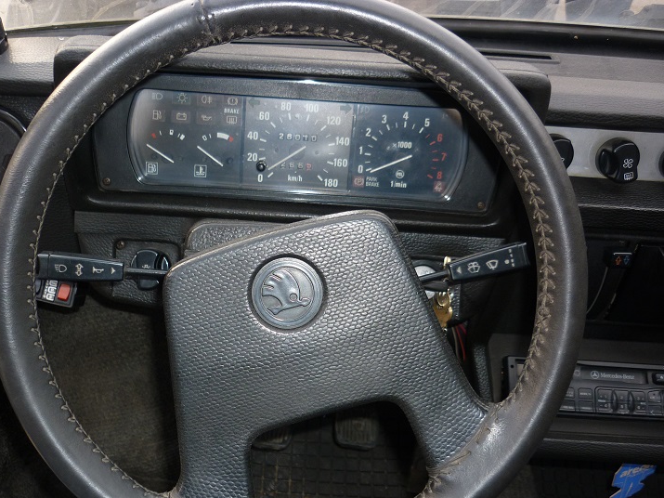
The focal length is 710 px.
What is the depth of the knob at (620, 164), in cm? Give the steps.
Edges: (618, 139), (618, 183)
True size ≈ 3.9 cm
Size in the image = 183 - 139 = 44 px
Depth = focal length * true size / size in the image = 710 * 3.9 / 44 = 62.9 cm
